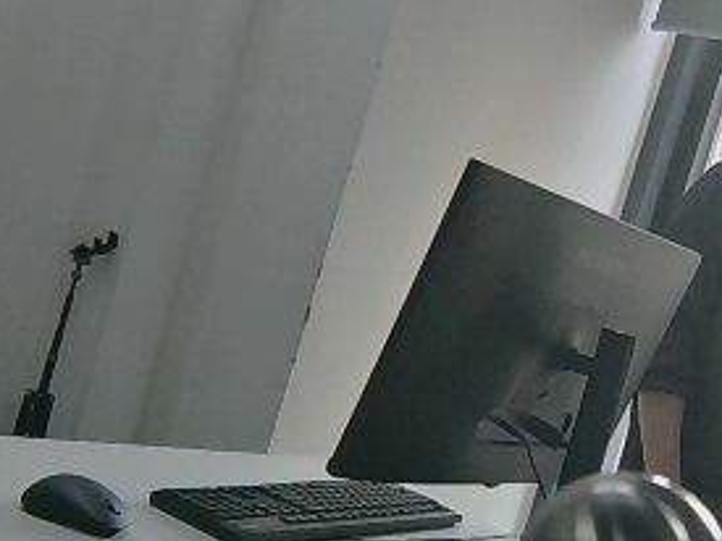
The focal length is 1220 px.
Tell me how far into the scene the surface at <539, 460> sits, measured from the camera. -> 54.1 in
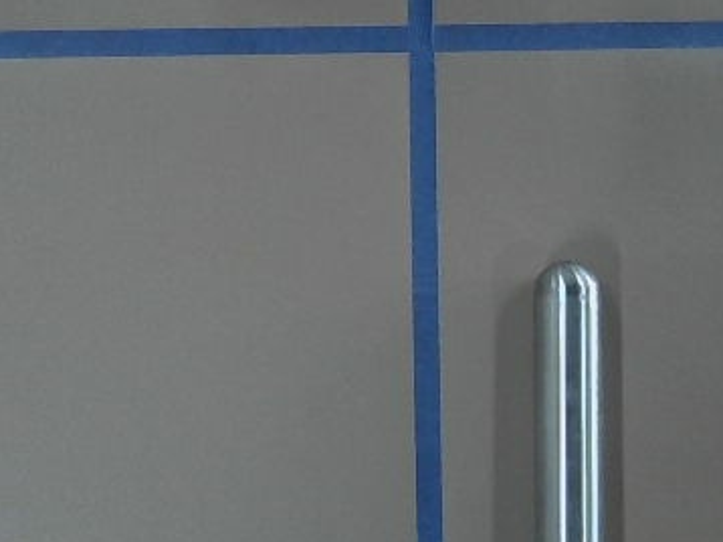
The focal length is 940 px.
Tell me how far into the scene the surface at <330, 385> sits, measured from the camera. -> 13.9 in
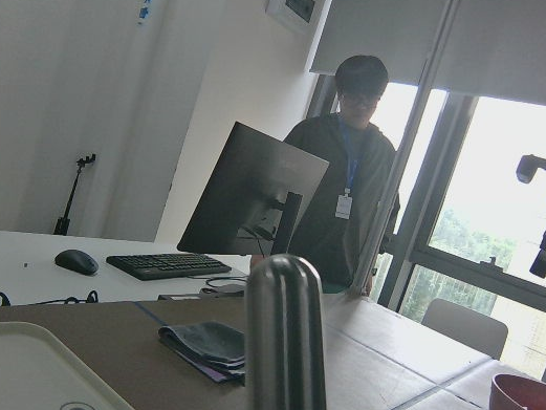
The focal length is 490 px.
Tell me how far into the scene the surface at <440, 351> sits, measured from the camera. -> 43.7 in
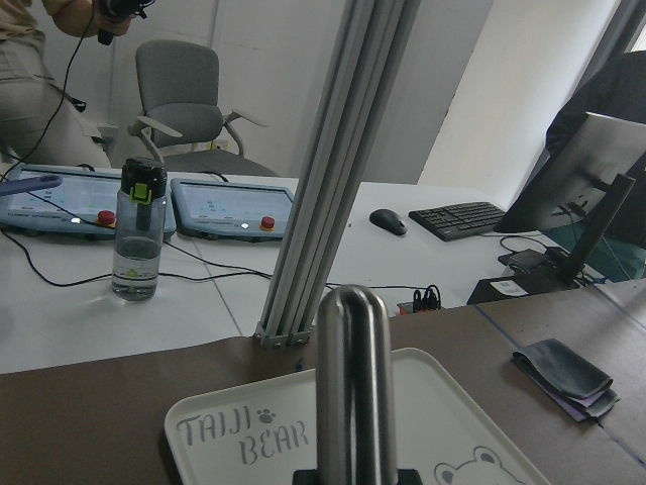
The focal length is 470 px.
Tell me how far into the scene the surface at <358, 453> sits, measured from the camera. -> 4.3 in
